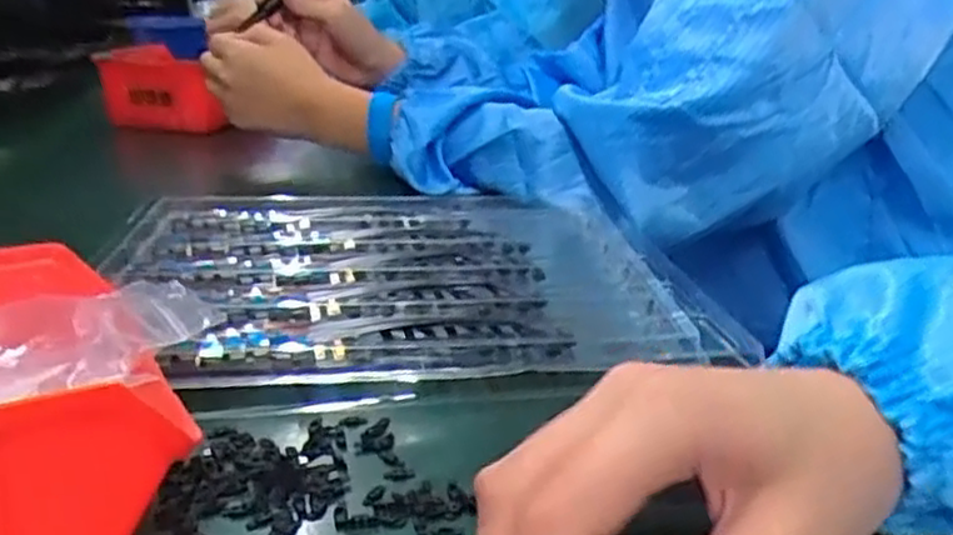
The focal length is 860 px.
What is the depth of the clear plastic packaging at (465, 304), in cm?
42.8
